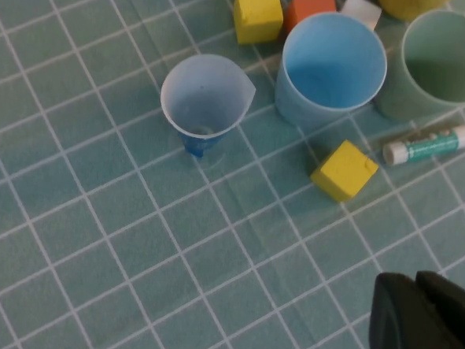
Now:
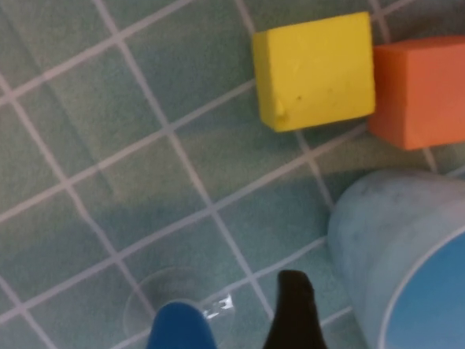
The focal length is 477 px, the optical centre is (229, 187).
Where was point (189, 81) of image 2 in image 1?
[205, 27]
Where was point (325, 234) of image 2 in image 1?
[272, 103]
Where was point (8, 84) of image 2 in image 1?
[126, 24]
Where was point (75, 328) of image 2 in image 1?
[141, 143]
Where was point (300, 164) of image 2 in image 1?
[257, 66]
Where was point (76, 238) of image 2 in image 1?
[148, 95]
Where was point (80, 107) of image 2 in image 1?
[156, 35]
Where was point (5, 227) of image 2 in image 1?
[115, 86]
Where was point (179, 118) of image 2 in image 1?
[200, 42]
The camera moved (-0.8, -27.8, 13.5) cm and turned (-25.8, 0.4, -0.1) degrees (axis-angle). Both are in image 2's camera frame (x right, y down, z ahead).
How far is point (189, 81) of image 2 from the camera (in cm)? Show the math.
Same point in image 1: (205, 27)
Lens distortion: small
Without the rotation = (205, 27) rotated by (25.8, -0.4, 0.1) degrees = (194, -279)
Shift in y = -279 − 81 = -360 px
Pixels from centre = -279 − 187 = -466 px
Depth = (focal length × move down − pixels from centre × move ahead) / shift = (477 × (-27.8) − (-466) × 13.5) / (-360) = (-13260.6 − (-6291)) / (-360) = -6969.6 / (-360) = 19.4 cm
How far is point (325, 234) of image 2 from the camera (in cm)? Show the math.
Same point in image 1: (272, 103)
Lens distortion: small
Without the rotation = (272, 103) rotated by (25.8, -0.4, 0.1) degrees = (278, -157)
Shift in y = -157 − 234 = -391 px
Pixels from centre = -157 − 187 = -344 px
Depth = (focal length × move down − pixels from centre × move ahead) / shift = (477 × (-27.8) − (-344) × 13.5) / (-391) = (-13260.6 − (-4644)) / (-391) = -8616.6 / (-391) = 22.0 cm
